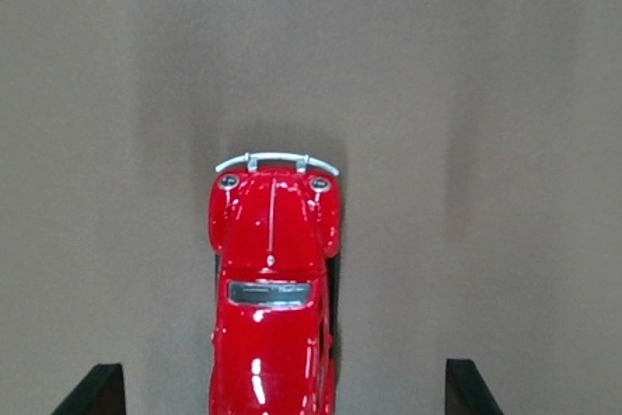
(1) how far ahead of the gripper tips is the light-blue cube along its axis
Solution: not in this picture
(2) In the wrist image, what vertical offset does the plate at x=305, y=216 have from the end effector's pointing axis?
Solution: not found
